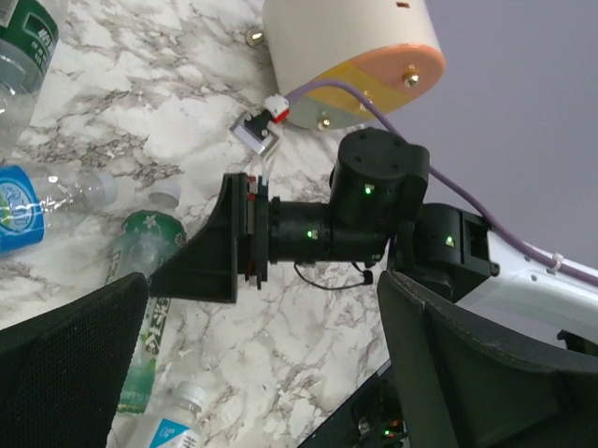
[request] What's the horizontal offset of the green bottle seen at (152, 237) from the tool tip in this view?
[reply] Probably 10.7 cm to the left.
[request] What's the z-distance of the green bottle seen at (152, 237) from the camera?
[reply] The camera is 36.6 cm from the green bottle seen at (152, 237).
